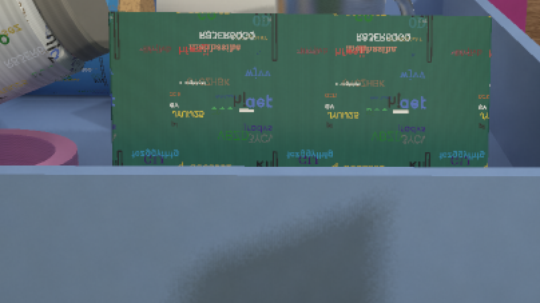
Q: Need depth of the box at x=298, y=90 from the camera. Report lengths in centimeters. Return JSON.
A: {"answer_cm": 44.2}
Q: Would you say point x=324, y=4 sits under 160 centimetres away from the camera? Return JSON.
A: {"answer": true}
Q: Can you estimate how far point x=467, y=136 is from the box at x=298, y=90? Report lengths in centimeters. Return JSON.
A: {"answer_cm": 7.8}
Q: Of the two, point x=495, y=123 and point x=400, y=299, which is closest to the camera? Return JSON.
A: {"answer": "point x=400, y=299"}
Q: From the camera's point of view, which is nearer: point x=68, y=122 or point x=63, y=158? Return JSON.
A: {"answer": "point x=63, y=158"}
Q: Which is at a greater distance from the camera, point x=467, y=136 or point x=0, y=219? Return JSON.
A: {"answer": "point x=467, y=136"}
